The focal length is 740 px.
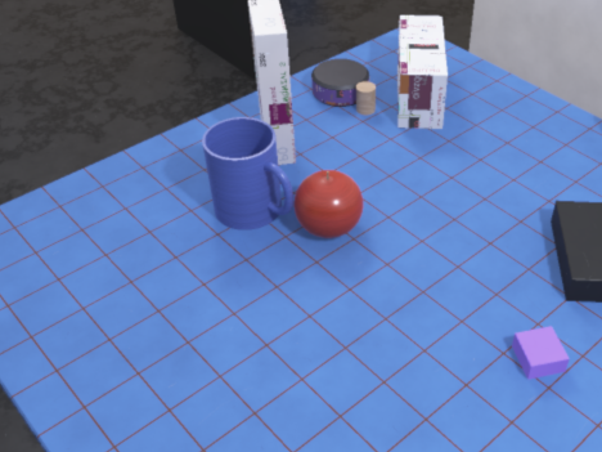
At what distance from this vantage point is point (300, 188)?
84.3 centimetres

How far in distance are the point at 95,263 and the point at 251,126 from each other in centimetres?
23.6

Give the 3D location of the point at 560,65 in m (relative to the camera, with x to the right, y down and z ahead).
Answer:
(0.457, -0.285, 1.264)

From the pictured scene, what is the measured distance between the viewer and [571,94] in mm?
1272

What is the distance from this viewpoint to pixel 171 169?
981mm

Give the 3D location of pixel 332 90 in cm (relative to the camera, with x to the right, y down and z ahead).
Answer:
(4.5, -19.2, 105.1)

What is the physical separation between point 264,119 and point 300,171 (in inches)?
3.38

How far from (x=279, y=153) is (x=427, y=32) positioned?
29.0cm

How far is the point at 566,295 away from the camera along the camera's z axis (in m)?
0.773

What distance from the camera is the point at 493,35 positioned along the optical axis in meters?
1.358

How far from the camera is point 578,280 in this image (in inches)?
29.59

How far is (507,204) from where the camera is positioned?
897 mm

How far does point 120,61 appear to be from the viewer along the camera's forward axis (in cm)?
271.1

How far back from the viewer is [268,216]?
34.86 inches

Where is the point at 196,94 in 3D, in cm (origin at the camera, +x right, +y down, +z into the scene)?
(-35.0, -44.1, 252.9)
